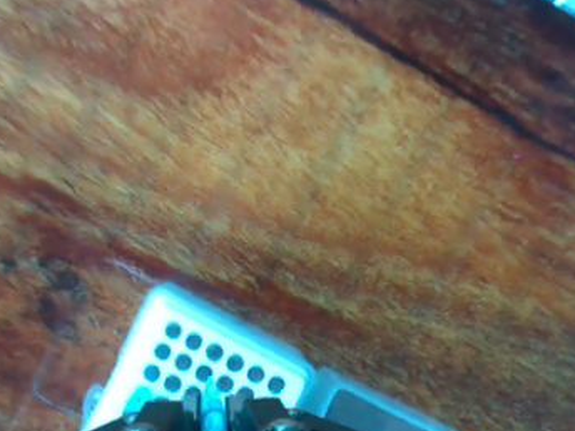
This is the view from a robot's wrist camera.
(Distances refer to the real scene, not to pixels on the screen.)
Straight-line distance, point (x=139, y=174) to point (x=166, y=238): 4 centimeters.
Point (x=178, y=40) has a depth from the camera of 39 centimeters.
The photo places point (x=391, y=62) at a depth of 40 centimeters.
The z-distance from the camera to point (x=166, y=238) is 39 centimeters.
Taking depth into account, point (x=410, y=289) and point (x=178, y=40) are 18 centimeters apart.
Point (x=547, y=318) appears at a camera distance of 41 centimeters.
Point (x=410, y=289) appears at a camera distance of 40 centimeters.
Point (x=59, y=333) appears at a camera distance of 39 centimeters.
